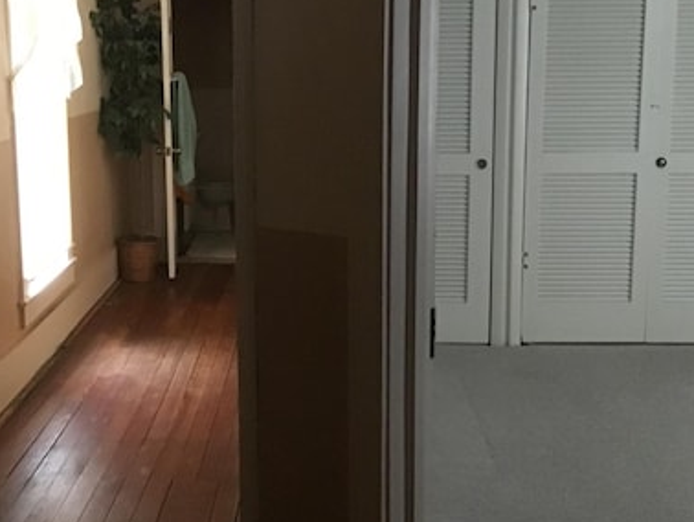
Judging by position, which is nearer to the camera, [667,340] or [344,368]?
[344,368]

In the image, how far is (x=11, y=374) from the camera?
3.80 m

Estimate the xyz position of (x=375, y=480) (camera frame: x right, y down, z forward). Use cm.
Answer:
(6, 44, 185)

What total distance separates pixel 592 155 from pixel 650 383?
1194 millimetres

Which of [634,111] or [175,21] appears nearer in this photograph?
[634,111]

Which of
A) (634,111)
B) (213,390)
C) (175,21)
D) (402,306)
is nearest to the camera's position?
(402,306)

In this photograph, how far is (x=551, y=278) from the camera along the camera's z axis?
4878mm

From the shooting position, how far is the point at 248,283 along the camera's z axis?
199 centimetres

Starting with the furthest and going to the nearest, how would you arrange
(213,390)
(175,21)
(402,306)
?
(175,21) > (213,390) > (402,306)

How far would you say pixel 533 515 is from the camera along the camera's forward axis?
3035 millimetres

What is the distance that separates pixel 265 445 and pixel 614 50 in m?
3.38

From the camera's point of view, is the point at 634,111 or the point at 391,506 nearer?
the point at 391,506

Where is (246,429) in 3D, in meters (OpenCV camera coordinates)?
(-0.22, 0.37, 2.04)

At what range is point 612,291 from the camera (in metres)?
4.89

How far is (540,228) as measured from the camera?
190 inches

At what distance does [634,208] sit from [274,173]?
332cm

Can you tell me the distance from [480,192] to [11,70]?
2.38 meters

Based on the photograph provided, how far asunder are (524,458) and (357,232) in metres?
1.98

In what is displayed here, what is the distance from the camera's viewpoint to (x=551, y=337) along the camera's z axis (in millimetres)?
4919

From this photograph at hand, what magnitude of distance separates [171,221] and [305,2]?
403 centimetres

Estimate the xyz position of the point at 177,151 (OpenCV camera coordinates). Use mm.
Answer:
(-1074, -690, 5720)

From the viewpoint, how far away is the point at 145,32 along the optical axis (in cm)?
557

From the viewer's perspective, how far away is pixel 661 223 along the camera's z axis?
4.82m
